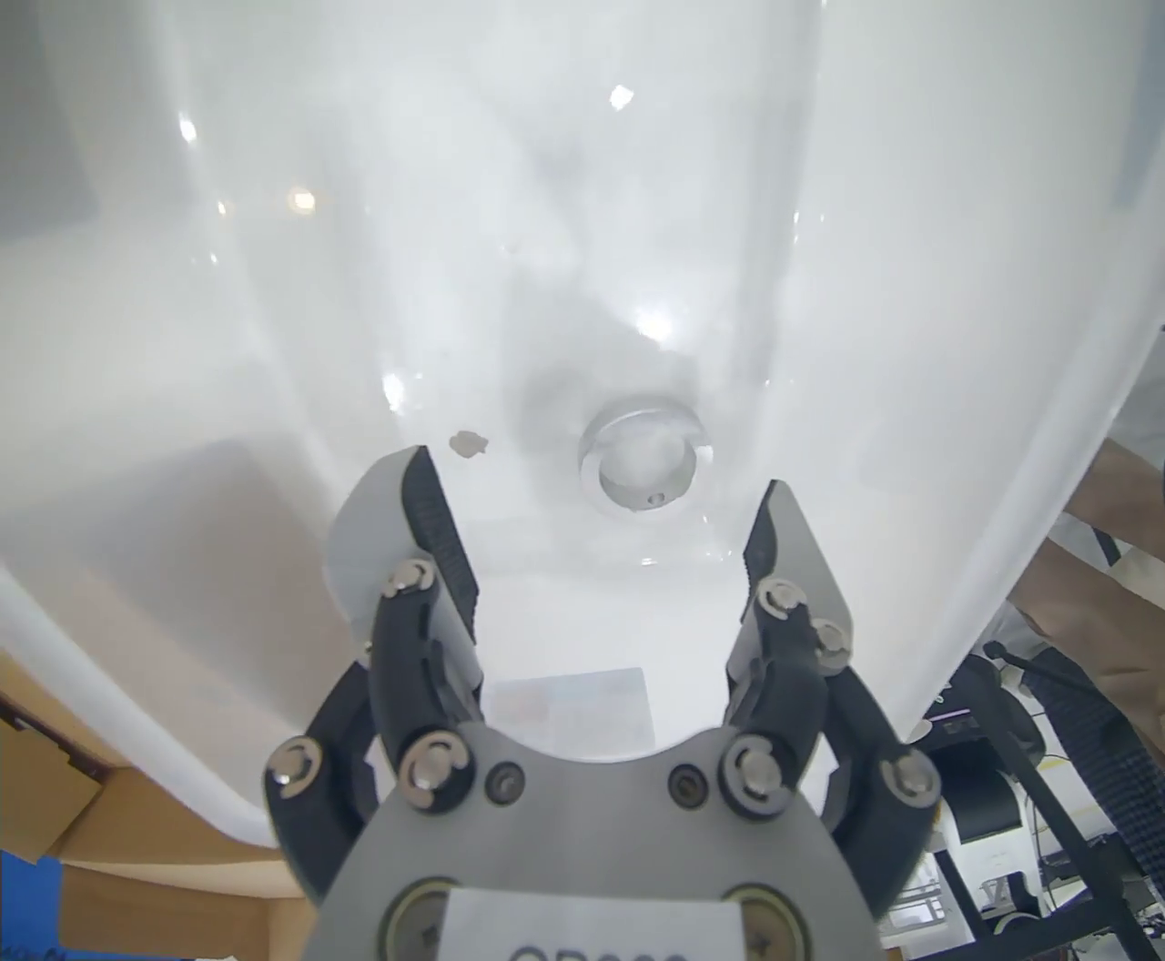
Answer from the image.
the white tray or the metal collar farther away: the metal collar
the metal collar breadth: 2.0 inches
